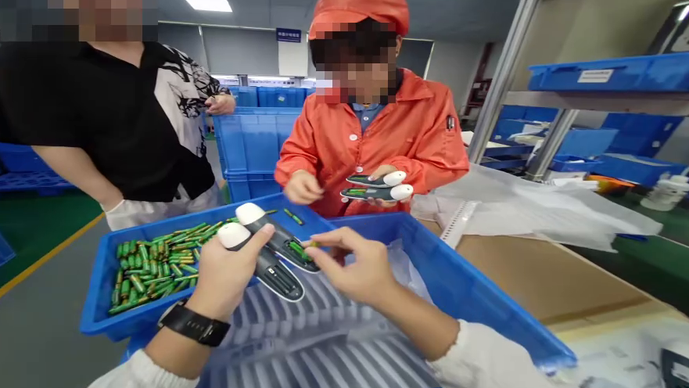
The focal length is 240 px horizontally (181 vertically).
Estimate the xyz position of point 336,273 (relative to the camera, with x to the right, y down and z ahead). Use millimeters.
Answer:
(-12, 121, 304)

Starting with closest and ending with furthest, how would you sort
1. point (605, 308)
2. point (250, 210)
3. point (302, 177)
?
1. point (250, 210)
2. point (302, 177)
3. point (605, 308)

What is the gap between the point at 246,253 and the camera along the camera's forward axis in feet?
1.030

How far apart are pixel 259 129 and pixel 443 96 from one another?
579 millimetres

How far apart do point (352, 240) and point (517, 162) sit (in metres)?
1.282

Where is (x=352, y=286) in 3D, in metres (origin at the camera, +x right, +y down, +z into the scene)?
(0.007, 0.138, 0.303)

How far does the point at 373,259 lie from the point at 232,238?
18.2 centimetres

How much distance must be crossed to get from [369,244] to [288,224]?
33.3 cm

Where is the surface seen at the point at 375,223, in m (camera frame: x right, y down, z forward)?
(0.079, 0.099, 0.681)

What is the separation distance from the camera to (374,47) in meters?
0.432

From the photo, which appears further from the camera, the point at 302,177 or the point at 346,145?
the point at 346,145

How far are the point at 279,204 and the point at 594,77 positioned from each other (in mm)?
791

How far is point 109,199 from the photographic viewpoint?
659mm

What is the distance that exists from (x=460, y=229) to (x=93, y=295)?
2.652ft

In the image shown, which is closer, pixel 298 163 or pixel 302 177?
pixel 302 177

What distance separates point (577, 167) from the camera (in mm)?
1182

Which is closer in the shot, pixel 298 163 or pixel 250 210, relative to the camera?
pixel 250 210

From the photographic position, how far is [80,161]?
23.11 inches

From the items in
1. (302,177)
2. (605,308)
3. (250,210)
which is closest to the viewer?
(250,210)

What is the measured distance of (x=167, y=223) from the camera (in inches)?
19.43

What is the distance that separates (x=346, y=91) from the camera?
0.587 metres

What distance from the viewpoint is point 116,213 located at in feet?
2.262

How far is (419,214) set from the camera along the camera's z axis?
2.908 feet
